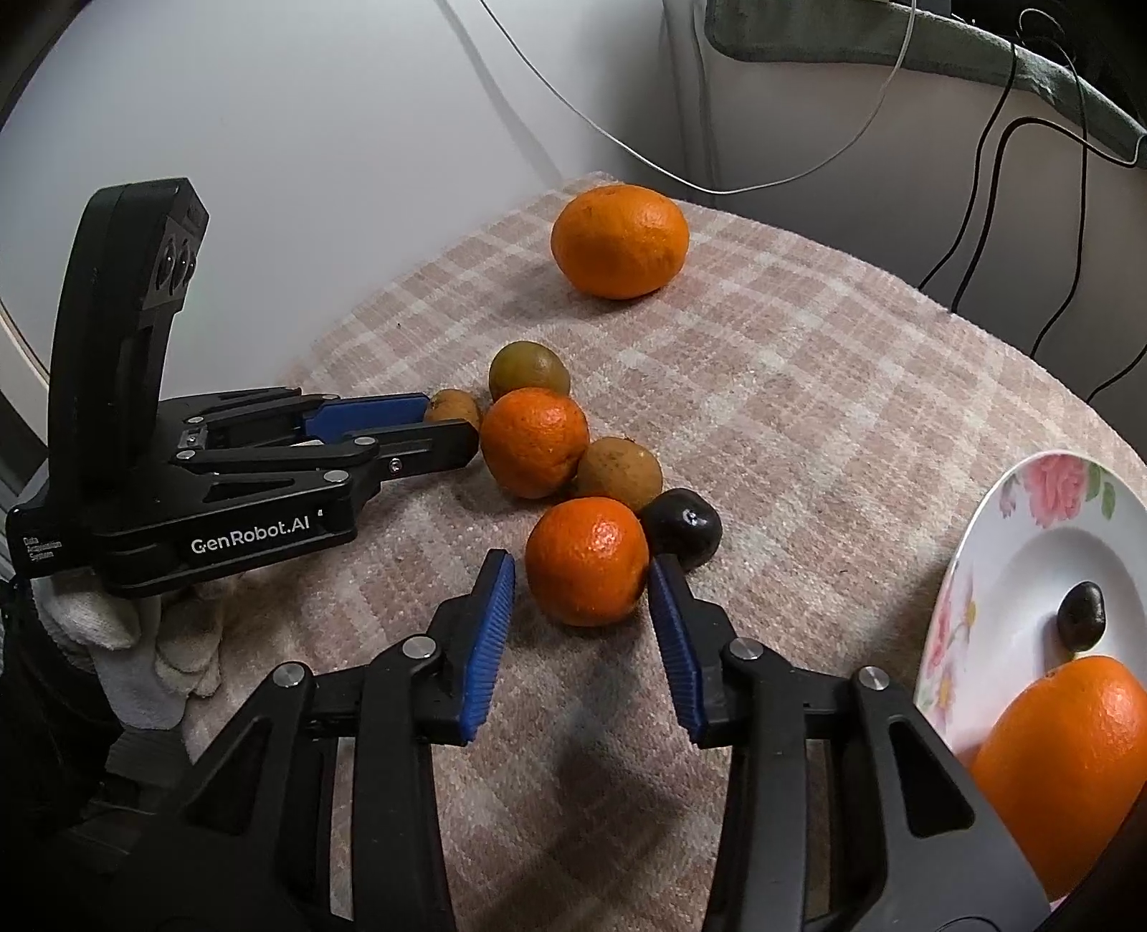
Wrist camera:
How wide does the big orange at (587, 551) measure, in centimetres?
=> 3.4 centimetres
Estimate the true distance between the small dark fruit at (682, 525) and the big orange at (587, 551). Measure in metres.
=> About 0.031 metres.
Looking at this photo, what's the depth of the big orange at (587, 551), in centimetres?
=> 11.1 centimetres from the camera.
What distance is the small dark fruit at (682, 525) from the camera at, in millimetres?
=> 124 millimetres or so.
